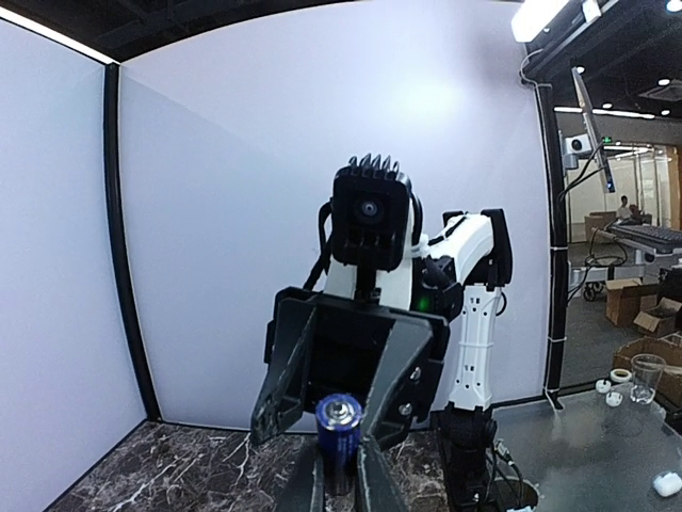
distance from camera to the surface at (473,105)?
(A) 2.991 metres
(B) 1.419 metres
(C) 0.673 metres
C
What depth does the camera see the surface at (571,121) at?
(A) 0.425 metres
(B) 0.652 metres
(C) 0.999 metres
(D) 1.530 metres
B
Distance between the surface at (561,334) and the surface at (621,173) please
(A) 9.805 metres
(B) 2.290 metres
(C) 4.739 metres
(D) 20.288 metres
C
Is the surface at (561,334) further away from the camera than the surface at (621,173)?
(A) Yes
(B) No
B
Could you estimate how far the surface at (254,250) is from the camera?
(A) 1.285 metres
(B) 0.789 metres
B
Find which of the surface at (616,463) and the surface at (515,285) lies farther from the camera.
(A) the surface at (515,285)
(B) the surface at (616,463)
A
Please estimate how far the surface at (616,463) lies from the surface at (571,121).
(A) 0.368 metres
(B) 0.701 metres
B
